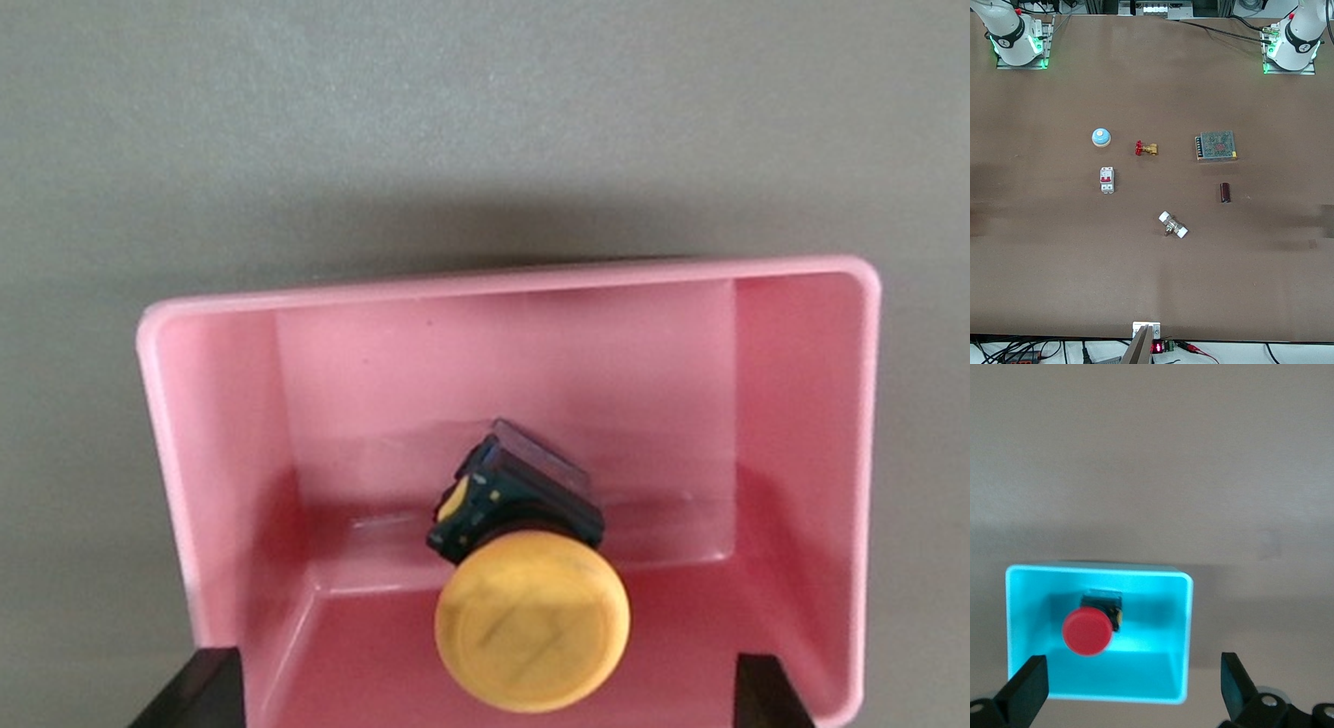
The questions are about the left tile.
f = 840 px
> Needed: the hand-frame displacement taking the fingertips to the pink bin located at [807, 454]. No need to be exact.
7 centimeters to the right, 3 centimeters up, 4 centimeters forward
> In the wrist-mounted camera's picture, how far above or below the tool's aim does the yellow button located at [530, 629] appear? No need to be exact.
1 centimeter up
